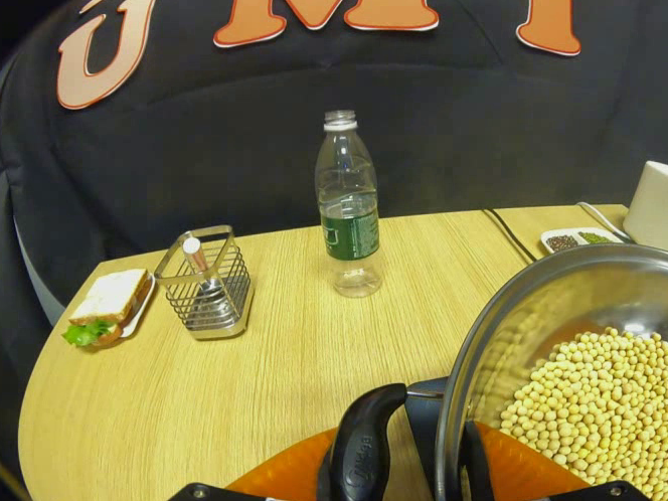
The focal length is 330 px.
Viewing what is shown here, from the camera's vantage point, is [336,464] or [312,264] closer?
[336,464]

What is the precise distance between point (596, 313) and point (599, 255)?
53 millimetres

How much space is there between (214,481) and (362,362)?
20.9 centimetres

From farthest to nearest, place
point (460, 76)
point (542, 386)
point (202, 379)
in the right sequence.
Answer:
1. point (460, 76)
2. point (202, 379)
3. point (542, 386)

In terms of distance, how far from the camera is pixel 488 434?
0.092 metres

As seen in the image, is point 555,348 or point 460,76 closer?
point 555,348

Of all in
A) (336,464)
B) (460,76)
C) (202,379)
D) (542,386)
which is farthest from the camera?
(460,76)

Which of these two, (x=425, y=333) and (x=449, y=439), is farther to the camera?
(x=425, y=333)

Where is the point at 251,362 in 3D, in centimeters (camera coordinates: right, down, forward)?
(-9.8, 13.8, 33.0)

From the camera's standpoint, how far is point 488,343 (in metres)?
0.121

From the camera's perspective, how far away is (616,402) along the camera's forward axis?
0.382 ft

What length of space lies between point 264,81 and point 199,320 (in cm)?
41.1

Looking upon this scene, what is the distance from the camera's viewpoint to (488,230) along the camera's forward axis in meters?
0.500

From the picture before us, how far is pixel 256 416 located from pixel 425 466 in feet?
0.543

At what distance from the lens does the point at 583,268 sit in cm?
14.5

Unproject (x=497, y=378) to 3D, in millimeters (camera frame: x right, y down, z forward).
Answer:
(85, 79, 142)

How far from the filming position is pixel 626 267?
0.140 m

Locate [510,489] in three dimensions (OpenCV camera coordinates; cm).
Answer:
(4.3, 7.4, 5.3)

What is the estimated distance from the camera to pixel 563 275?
5.69 inches

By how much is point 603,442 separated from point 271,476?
0.176 meters

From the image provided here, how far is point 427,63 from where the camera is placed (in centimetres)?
42.6

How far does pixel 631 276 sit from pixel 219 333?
402 mm

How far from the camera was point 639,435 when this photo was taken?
8.9 centimetres
